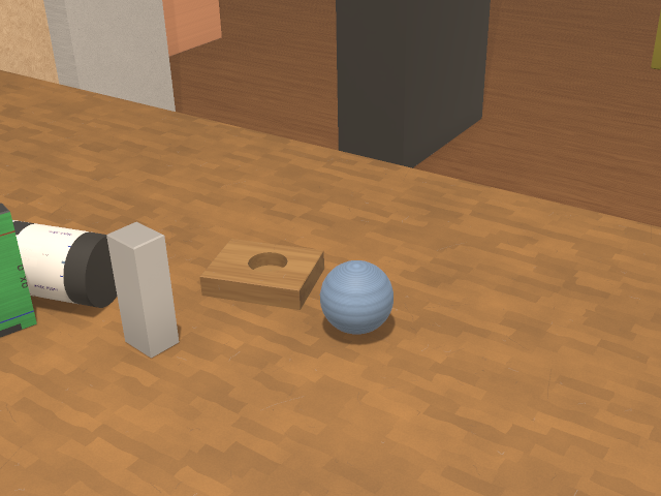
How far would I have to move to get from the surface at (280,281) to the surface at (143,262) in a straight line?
9.9 centimetres
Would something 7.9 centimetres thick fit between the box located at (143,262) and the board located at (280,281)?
No
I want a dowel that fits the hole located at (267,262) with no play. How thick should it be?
2.5 centimetres
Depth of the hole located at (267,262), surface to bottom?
1.0 centimetres
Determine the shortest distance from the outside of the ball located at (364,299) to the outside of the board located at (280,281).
1.9 centimetres
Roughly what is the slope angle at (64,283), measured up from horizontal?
85 deg
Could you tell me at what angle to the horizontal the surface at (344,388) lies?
0 deg
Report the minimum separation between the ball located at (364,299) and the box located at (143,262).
8.3 centimetres
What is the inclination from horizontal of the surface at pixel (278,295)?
90 deg
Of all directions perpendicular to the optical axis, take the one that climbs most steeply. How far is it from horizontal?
61 deg
